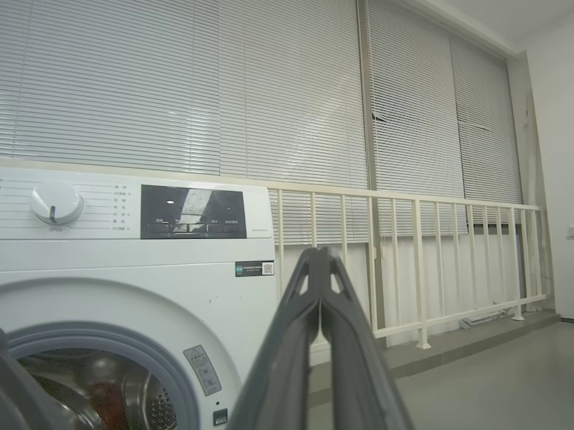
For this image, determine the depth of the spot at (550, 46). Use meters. 2.584 m
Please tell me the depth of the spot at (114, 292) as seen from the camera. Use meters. 0.411 m
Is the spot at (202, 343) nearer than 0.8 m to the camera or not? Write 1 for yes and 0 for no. 1
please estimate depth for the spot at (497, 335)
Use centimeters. 184.1 cm
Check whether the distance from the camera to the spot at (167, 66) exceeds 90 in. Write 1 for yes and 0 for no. 0
